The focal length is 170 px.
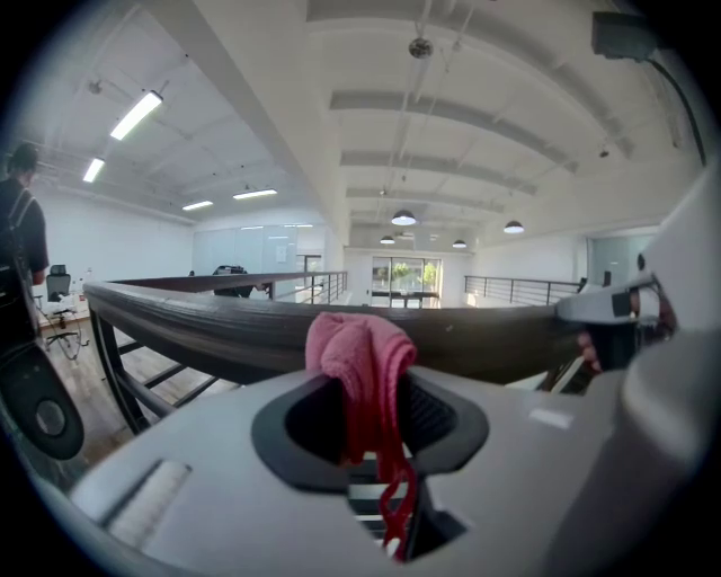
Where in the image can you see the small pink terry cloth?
(357, 352)

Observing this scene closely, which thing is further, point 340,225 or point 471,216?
point 471,216

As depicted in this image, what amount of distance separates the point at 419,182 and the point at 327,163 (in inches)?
111.37

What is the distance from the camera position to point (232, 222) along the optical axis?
4.365 metres

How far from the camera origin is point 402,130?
2.508 metres

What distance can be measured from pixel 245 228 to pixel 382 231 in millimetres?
5087

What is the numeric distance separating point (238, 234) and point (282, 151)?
438.8 cm

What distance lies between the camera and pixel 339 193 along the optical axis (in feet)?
12.951

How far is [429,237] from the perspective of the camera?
610.9 centimetres

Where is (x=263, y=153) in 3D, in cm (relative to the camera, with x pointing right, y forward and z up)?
(-221.9, 295.9, 287.0)

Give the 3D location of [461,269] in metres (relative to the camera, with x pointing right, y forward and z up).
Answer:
(4.367, 6.805, 0.495)

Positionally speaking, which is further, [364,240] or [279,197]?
[364,240]

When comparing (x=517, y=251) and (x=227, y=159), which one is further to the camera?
(x=517, y=251)

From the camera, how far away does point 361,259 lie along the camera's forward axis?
7387 millimetres

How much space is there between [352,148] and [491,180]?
3494 mm

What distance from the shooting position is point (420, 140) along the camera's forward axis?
2714mm

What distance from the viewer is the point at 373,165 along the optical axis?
3.390 m

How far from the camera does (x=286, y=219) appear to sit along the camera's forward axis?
14.848ft
